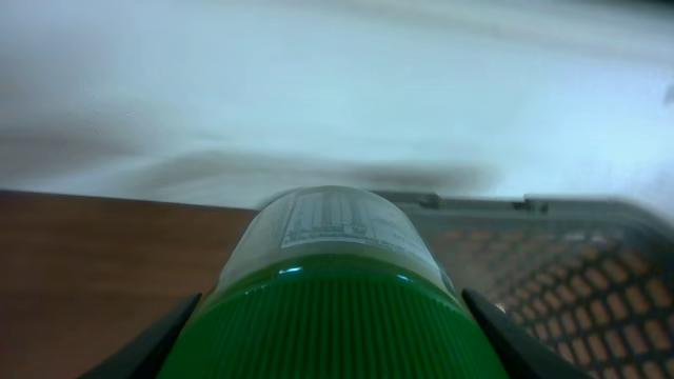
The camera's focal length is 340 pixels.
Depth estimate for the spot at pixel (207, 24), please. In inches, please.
about 12.5 in
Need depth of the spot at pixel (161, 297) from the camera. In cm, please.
about 47.3 cm
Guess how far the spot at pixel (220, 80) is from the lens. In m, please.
about 0.367 m
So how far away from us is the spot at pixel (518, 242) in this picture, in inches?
about 14.1 in
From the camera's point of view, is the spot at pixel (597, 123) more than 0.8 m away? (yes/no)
no
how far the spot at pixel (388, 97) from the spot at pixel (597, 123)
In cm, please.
about 27.1 cm
